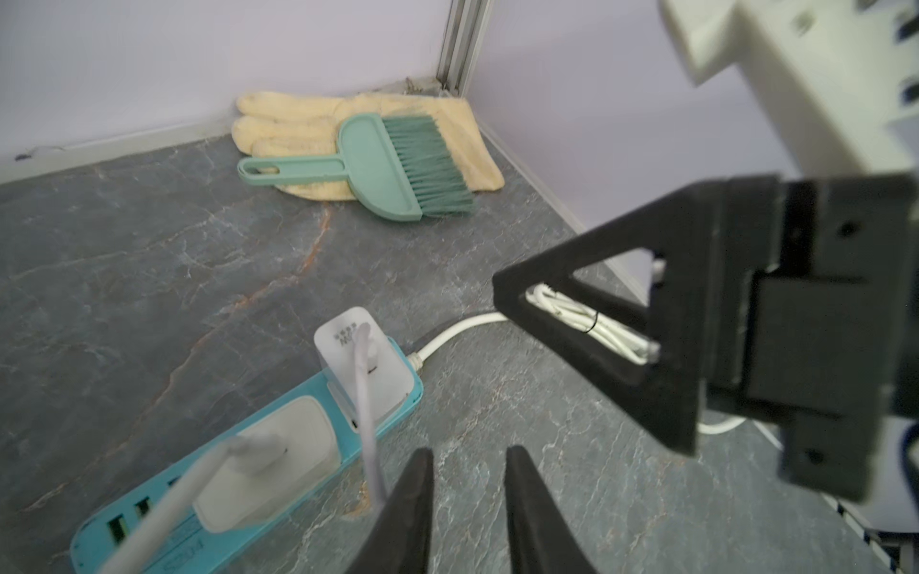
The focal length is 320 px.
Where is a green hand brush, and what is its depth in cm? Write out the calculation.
Position in the image: (394, 162)
Edge pixels: (240, 161), (458, 169)
Apparent size = sqrt((458 - 240)**2 + (169 - 161)**2) = 218 px
Physical size ~ 19.9 cm
Distance from the camera = focal length * physical size / apparent size = 320 * 19.9 / 218 = 29.2 cm
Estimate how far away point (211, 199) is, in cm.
25.8
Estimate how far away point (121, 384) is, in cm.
18.8
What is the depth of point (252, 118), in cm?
28.9
